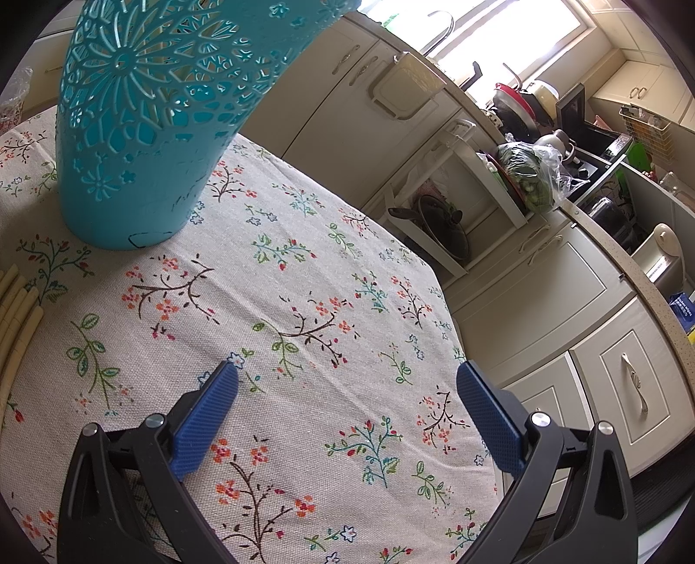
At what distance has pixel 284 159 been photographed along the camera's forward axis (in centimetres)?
90.2

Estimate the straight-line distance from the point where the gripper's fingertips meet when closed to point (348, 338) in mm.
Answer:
26

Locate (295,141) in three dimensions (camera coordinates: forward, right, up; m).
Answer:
(0.855, -0.185, 0.540)

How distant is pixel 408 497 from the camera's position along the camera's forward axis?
10.7 centimetres

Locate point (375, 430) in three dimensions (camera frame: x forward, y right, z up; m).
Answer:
(0.124, 0.015, -0.072)

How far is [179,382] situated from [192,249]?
0.067 m

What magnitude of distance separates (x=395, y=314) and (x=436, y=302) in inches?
3.42

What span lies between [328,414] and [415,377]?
7.9 cm

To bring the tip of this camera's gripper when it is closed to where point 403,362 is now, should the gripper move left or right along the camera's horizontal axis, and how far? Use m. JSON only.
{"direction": "right", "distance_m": 0.037}

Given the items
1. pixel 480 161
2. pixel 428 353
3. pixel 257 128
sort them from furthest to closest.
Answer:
pixel 257 128 → pixel 480 161 → pixel 428 353

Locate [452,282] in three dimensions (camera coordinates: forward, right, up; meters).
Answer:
(0.896, 0.371, 0.029)

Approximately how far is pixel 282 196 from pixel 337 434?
0.167 m

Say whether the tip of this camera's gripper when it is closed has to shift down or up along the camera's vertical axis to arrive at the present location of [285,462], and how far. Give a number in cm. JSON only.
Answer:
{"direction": "down", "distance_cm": 3.0}

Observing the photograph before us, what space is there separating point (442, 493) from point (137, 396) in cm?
16.3

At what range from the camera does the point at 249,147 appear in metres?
0.207

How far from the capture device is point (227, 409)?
8.6 cm

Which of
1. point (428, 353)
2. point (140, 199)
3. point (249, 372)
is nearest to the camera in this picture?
point (140, 199)

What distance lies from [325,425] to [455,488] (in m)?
0.105

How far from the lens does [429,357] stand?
19.5cm

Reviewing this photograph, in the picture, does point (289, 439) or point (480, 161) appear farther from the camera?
point (480, 161)

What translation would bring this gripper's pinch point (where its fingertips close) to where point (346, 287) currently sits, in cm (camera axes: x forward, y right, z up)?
(5.1, -0.1, 3.9)

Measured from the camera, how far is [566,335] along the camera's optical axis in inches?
18.70

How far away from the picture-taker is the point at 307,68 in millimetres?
673

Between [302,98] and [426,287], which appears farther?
[302,98]

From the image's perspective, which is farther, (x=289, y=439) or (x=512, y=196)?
(x=512, y=196)

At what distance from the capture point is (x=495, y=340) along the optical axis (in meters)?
0.652

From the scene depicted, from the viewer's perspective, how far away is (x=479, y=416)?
8.5 centimetres
